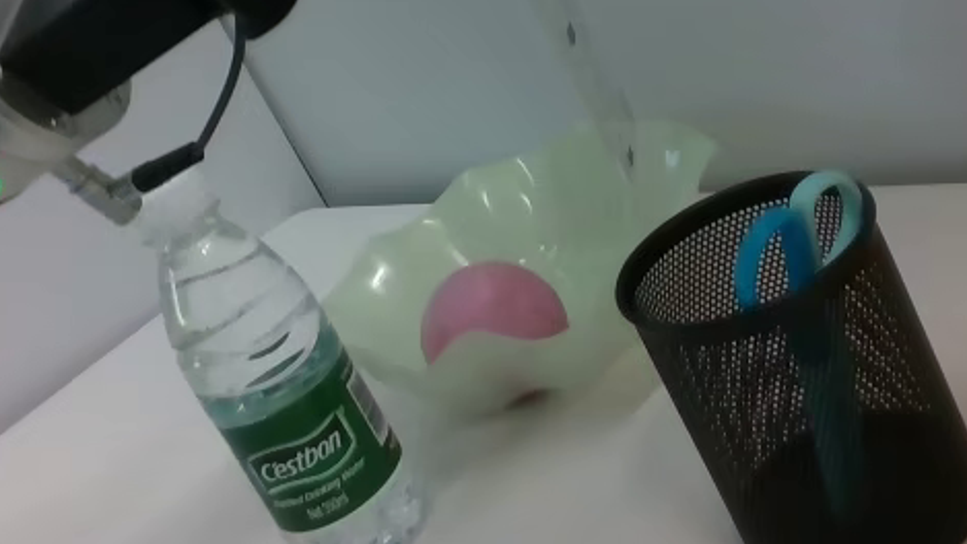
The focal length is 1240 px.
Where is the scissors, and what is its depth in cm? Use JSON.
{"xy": [819, 345], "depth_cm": 35.1}
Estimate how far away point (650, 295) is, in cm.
40.4
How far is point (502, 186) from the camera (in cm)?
70.2
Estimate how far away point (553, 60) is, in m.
0.73
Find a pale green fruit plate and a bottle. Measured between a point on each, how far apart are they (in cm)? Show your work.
Pale green fruit plate: at (557, 211), depth ≈ 68.7 cm
Bottle: at (264, 359), depth ≈ 48.0 cm
Difference in the image plane ≈ 13.2 cm
Depth difference = 68.7 - 48.0 = 20.7 cm
Straight-line distance = √(difference in the image plane² + depth difference²) = √(13.2² + 20.7²) = 24.6 cm
